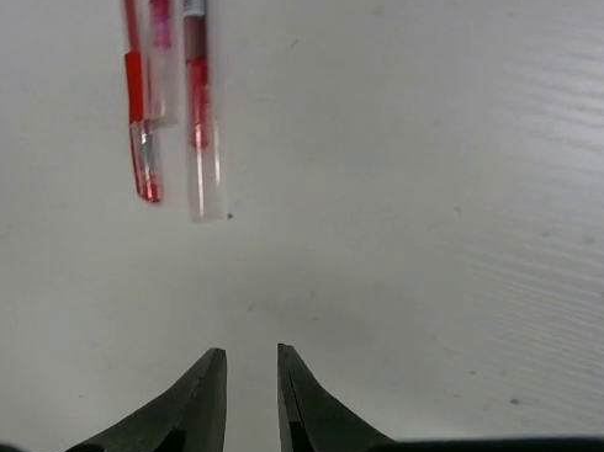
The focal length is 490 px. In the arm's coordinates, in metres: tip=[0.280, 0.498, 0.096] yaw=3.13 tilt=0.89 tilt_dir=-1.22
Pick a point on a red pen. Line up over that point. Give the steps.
Red pen: at (141, 137)
Where the gripper would land: (313, 331)
Error right in the picture ≈ -0.078 m
Error up in the picture ≈ 0.086 m
Picture right, in the arm's axes = (cos(yaw), sin(yaw)) = (cos(3.13), sin(3.13)) = (-1.000, 0.012)
Picture up, in the arm's axes = (-sin(yaw), cos(yaw)) = (-0.012, -1.000)
Move = error right · picture right + error up · picture up = -0.078 · (-1.000, 0.012) + 0.086 · (-0.012, -1.000) = (0.077, -0.087) m
New position = tip + move = (0.280, 0.498) + (0.077, -0.087) = (0.357, 0.411) m
Distance to move = √(0.077² + (-0.087)²) = 0.116 m
Lined up before moving (within 0.02 m)? 0.116 ≥ 0.02, so no
